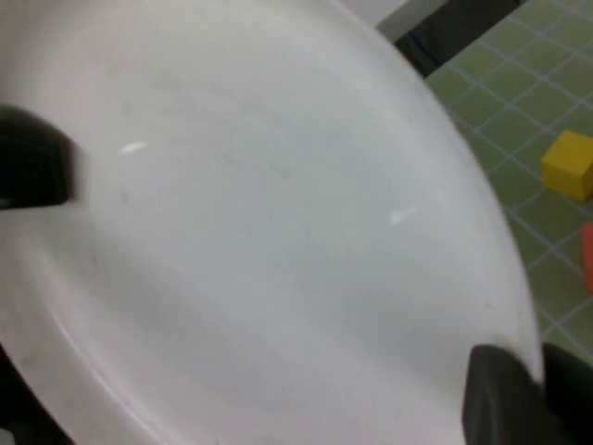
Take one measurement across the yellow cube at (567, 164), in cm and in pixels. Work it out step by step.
Physical size ≈ 5.1 cm
Edges: (567, 131), (567, 196)
Size in pixels = 196 - 131 = 65 px
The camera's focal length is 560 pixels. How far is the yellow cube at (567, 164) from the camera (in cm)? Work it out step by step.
Distance from the camera = focal length × physical size / size in pixels = 560 × 5.1 / 65 = 43.9 cm
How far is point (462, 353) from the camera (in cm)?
12.6
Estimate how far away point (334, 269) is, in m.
0.144
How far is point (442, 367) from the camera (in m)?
0.132
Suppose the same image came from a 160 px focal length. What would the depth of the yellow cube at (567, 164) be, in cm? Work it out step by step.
Distance from the camera = focal length × physical size / size in pixels = 160 × 5.1 / 65 = 12.6 cm
